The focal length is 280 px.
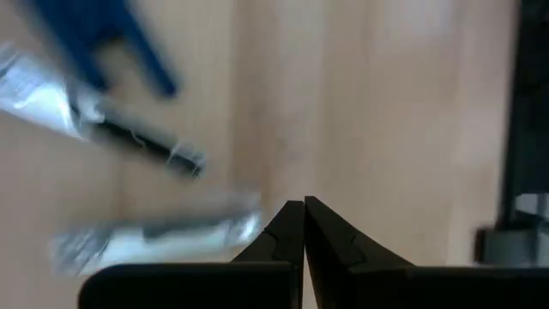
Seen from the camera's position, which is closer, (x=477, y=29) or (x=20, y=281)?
(x=20, y=281)

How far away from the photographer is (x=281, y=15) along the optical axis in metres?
0.13

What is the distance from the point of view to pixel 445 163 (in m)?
0.17

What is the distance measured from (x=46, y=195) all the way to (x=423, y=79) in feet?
0.61

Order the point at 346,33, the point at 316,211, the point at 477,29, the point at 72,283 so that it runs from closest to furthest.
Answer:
1. the point at 316,211
2. the point at 72,283
3. the point at 346,33
4. the point at 477,29

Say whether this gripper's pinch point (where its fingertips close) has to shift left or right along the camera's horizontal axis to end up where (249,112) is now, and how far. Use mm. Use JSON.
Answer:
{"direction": "left", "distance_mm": 23}

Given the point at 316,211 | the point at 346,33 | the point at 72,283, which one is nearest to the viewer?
the point at 316,211

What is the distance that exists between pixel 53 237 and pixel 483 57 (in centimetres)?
23.9

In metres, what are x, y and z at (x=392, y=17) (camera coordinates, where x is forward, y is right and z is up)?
(0.144, 0.060, 0.073)

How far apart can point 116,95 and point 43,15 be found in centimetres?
3.3

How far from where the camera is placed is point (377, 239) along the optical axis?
0.16 meters

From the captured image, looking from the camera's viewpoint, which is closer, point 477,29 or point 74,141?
point 74,141

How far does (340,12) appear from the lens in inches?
5.32

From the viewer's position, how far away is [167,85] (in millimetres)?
111

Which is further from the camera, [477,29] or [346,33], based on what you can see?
[477,29]

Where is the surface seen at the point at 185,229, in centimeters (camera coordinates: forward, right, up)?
(12.2, -4.0, -3.2)

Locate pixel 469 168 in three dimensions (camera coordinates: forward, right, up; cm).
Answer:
(17.3, 12.1, -0.7)

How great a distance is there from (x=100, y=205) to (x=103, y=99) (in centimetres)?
4.3

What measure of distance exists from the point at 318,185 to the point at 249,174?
0.04 m

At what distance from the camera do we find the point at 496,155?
0.586 ft

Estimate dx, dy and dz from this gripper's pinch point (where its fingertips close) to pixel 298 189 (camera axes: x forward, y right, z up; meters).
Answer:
(0.029, 0.001, 0.003)

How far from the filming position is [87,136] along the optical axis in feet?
0.35

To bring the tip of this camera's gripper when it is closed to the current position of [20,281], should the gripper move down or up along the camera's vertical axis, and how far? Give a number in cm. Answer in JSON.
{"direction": "down", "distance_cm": 2.9}

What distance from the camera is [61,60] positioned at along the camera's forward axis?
3.94 inches

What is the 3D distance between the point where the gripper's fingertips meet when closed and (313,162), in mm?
35

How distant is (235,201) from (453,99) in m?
0.14

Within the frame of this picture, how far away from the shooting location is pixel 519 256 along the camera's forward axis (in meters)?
0.18
